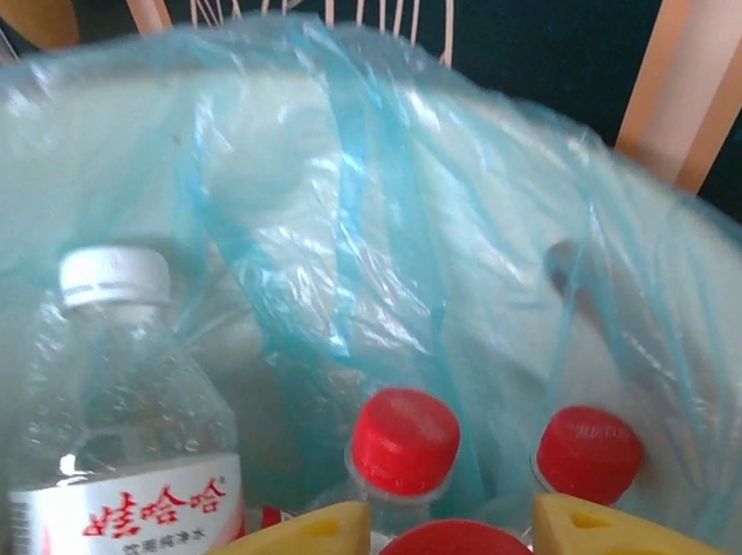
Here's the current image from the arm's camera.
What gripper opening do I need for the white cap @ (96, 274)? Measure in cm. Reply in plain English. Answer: Somewhere near 1.8 centimeters.
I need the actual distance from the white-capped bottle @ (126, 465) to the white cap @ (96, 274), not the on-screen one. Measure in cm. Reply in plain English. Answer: About 6.1 centimeters.
